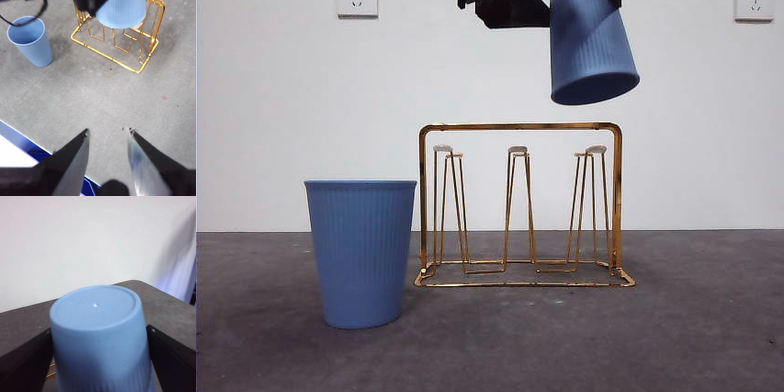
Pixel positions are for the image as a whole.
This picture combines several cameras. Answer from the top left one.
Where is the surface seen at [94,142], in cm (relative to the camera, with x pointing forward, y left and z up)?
(42.1, 0.8, -10.2)

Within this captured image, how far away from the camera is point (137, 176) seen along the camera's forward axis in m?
0.104

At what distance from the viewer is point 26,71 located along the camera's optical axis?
1.646ft

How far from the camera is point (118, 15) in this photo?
0.305 metres

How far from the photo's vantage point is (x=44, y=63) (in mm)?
490

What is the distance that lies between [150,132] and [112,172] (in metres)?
0.123

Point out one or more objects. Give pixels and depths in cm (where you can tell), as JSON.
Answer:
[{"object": "rack", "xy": [139, 71], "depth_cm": 48.1}, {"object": "standing cup", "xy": [30, 38], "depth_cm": 47.6}, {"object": "held cup", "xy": [120, 12], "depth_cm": 30.0}, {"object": "blue strip", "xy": [13, 133]}]

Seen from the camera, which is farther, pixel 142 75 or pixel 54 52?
pixel 54 52

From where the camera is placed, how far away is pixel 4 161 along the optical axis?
41.6 cm

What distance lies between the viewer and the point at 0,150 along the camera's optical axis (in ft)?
1.395

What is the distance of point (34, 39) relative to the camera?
0.481 meters

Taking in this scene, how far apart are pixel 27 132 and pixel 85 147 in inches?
14.26

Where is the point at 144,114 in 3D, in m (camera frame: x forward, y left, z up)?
(0.439, -0.112, -0.041)

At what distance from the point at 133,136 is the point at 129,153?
0.014 m

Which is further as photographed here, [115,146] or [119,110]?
[119,110]

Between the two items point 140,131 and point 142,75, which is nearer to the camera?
point 140,131

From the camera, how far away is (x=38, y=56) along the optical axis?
45.3 cm

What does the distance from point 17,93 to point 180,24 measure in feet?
1.630
